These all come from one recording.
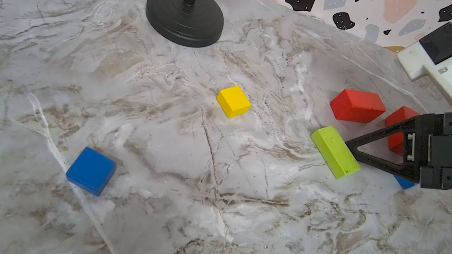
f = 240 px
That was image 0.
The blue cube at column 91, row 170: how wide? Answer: 0.034 m.
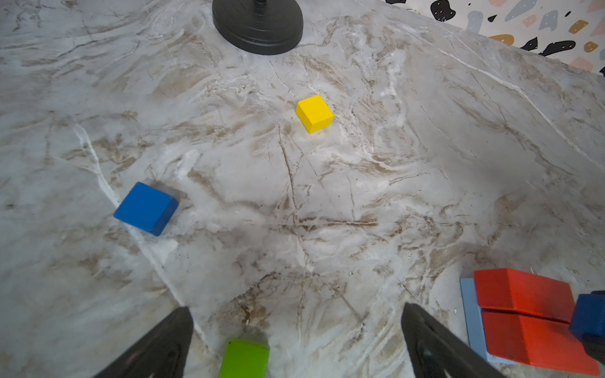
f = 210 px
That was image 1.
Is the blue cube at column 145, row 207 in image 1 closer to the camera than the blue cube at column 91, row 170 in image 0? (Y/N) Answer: Y.
